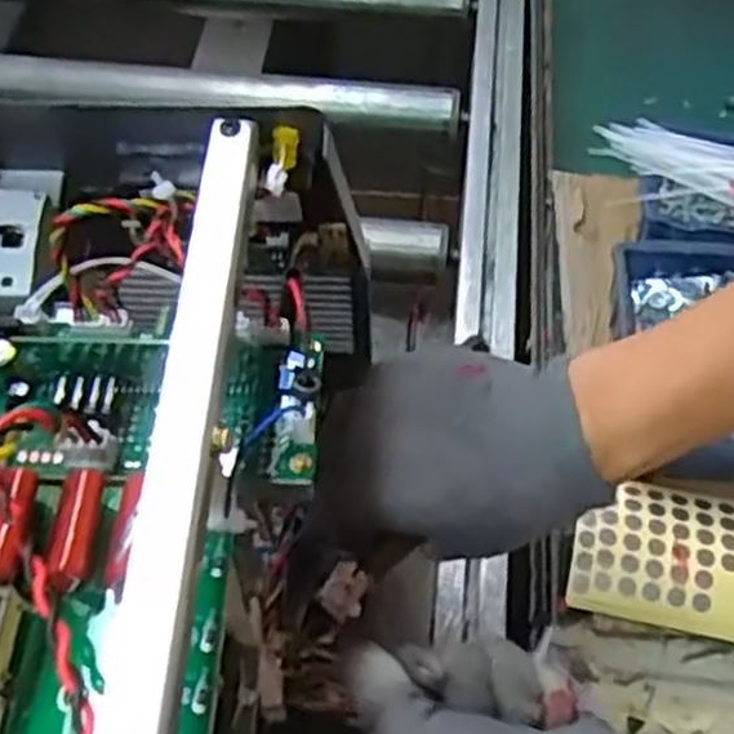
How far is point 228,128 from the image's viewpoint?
0.335 meters

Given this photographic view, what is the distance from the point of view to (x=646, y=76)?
76.0 cm

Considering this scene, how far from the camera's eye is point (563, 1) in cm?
79.4

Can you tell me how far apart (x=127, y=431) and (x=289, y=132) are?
0.120 metres

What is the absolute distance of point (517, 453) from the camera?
0.410m

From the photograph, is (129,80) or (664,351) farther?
(129,80)

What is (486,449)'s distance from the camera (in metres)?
0.411

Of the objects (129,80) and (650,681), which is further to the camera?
(129,80)

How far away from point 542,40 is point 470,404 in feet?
1.641

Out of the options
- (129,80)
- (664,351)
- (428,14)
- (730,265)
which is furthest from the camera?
(428,14)

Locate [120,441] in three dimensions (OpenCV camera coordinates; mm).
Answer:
(-83, 25, 333)

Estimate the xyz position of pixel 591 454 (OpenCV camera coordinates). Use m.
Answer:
(0.093, 0.036, 0.409)

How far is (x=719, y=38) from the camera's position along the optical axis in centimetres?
78.6

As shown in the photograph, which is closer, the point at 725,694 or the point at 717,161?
the point at 725,694

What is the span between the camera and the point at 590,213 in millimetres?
671

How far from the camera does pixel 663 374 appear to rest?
15.13 inches

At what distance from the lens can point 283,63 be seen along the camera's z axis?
101.5 centimetres

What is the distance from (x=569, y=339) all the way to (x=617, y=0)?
1.165 feet

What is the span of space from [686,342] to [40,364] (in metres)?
0.239

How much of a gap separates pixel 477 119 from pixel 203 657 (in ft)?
1.852

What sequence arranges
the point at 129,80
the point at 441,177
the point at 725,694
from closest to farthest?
the point at 725,694, the point at 129,80, the point at 441,177

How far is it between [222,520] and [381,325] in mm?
1106

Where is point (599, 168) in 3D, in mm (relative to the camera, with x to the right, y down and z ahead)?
(167, -143, 696)
